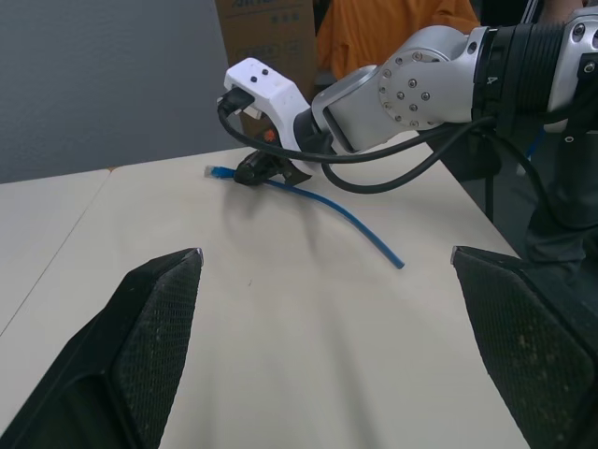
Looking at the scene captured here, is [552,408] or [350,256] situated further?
[350,256]

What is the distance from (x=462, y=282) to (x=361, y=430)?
138 millimetres

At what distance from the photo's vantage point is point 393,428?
196 mm

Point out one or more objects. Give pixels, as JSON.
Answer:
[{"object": "thin bright blue cable", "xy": [351, 218]}]

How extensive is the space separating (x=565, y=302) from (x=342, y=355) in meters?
0.18

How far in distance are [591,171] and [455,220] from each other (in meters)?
0.11

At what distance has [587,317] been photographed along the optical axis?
61 mm

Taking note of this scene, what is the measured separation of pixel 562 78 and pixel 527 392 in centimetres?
19.3

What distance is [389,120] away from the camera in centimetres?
26.1

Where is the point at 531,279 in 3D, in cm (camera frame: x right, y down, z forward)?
(4.5, 1.0, 7.1)

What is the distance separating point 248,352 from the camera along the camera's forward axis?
0.796 ft

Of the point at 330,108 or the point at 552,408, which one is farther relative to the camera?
the point at 330,108

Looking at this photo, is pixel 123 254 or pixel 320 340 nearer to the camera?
pixel 320 340

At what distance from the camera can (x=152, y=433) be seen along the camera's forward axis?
6.7 centimetres

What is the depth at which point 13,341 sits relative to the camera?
10.90 inches

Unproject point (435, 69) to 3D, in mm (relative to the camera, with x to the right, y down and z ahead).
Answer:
(83, -95, 221)

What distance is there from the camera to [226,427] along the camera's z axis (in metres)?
0.21

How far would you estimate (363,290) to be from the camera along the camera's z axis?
0.908 ft
